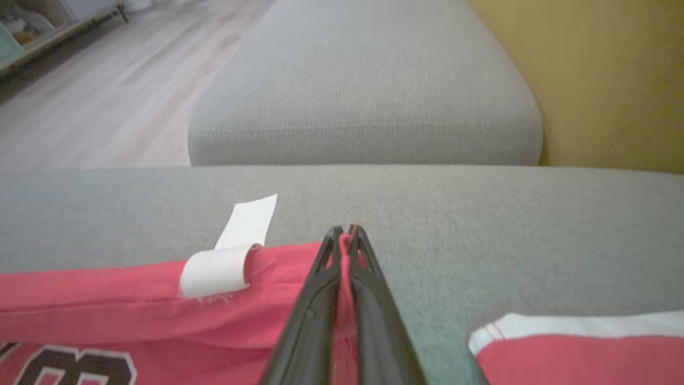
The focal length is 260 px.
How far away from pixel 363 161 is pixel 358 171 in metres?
0.121

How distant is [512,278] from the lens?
6.52 inches

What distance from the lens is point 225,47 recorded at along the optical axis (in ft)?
4.921

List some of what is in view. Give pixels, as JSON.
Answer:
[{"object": "white tag", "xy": [218, 270]}]

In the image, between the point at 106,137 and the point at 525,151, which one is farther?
the point at 106,137

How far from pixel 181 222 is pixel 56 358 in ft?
0.375

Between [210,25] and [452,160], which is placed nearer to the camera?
[452,160]

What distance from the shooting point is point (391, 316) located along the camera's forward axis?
0.213ft

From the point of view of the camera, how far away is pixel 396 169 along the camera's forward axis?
261 mm

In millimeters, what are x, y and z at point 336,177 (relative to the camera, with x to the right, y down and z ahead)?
(-5, -35, 252)

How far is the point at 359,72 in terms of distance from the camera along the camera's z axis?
396 millimetres

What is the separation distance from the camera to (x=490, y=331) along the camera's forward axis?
0.132 m

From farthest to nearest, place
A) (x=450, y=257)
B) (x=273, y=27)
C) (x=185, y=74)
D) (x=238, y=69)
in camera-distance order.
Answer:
(x=185, y=74)
(x=273, y=27)
(x=238, y=69)
(x=450, y=257)

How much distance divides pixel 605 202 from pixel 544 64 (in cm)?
29.7

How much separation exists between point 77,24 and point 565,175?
2837 millimetres

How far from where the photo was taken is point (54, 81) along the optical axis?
1.472 m

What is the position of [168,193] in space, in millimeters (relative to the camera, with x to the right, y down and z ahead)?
(-167, -19, 251)

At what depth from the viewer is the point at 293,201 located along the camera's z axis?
0.752ft
